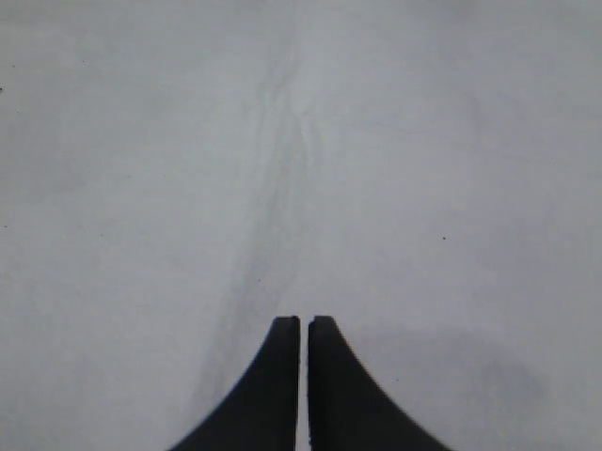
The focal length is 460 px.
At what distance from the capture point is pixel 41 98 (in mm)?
265

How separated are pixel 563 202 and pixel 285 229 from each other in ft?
0.540

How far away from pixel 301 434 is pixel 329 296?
0.116m

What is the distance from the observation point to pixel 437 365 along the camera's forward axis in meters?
0.202

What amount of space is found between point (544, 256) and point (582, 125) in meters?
0.120

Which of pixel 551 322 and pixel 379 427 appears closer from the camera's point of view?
pixel 379 427

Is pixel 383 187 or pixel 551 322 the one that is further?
pixel 383 187

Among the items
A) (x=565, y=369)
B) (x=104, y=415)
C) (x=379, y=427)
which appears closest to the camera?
(x=379, y=427)

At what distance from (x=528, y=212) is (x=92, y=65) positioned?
0.904 ft

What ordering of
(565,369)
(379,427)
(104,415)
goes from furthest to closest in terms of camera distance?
(565,369), (104,415), (379,427)

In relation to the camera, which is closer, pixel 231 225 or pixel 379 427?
pixel 379 427

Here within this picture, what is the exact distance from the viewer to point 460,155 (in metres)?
0.282

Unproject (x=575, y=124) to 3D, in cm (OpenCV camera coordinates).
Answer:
(18.1, -5.3, 30.8)

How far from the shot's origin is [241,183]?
0.813ft

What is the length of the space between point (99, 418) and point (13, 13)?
10.77 inches

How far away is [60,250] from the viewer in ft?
0.692

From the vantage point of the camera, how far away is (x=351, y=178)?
0.855 feet

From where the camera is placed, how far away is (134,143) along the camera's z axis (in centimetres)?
25.4

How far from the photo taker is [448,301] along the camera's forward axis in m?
0.221

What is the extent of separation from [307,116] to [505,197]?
5.01 inches

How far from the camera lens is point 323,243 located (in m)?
0.232

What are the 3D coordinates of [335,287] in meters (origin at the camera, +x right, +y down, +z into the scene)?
(0.015, 0.040, 0.218)

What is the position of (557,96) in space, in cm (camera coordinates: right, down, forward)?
(17.7, -7.6, 32.4)
